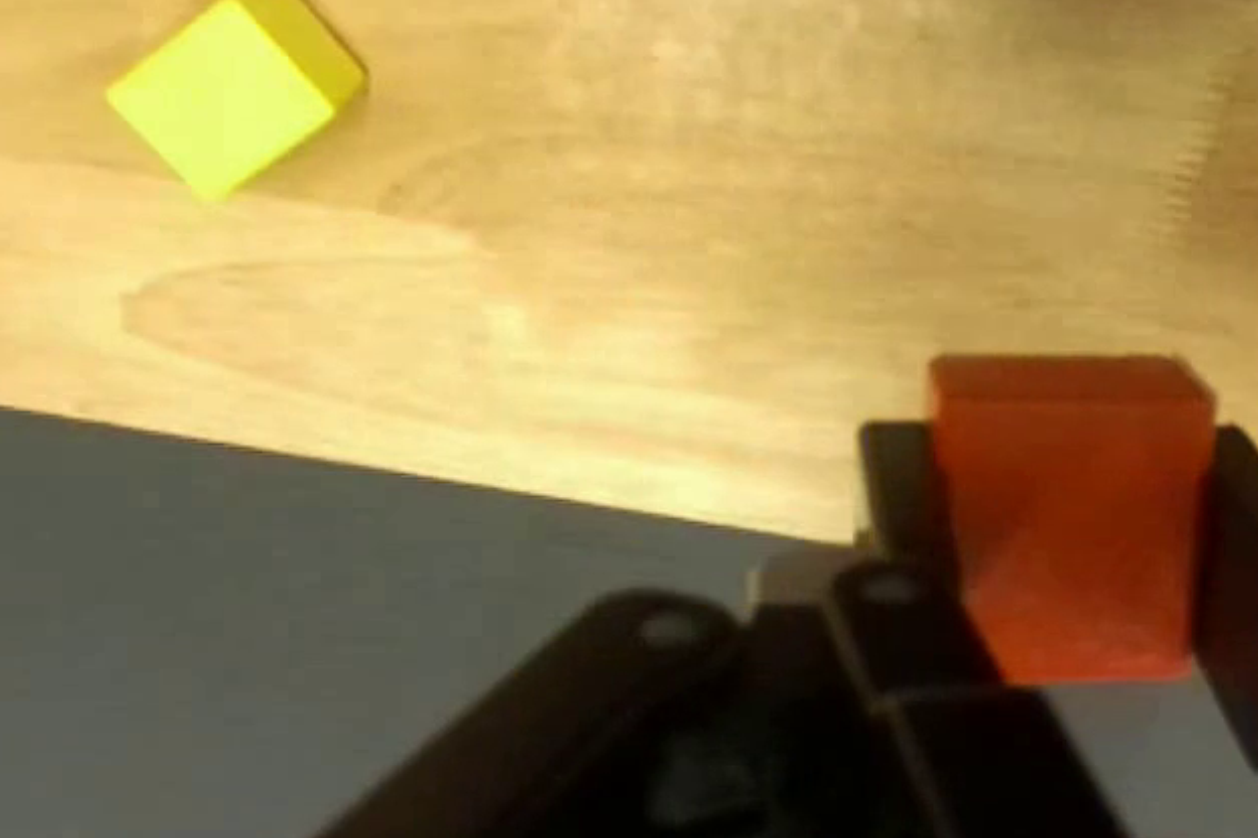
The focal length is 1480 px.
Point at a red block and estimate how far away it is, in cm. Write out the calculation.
Location: (1069, 438)
Edges: (1072, 359), (1072, 681)
Apparent span = 681 − 359 = 322 px
Physical span ≈ 3.5 cm
Distance = focal length × physical span ÷ apparent span = 1480 × 3.5 ÷ 322 = 16.1 cm
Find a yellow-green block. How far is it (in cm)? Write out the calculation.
Location: (244, 85)
Edges: (159, 153), (320, 22)
Apparent span = √((320 − 159)² + (153 − 22)²) = 208 px
Physical span ≈ 4.0 cm
Distance = focal length × physical span ÷ apparent span = 1480 × 4.0 ÷ 208 = 28.5 cm
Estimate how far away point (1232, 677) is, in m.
0.15
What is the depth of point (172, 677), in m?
0.41
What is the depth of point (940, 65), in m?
0.28
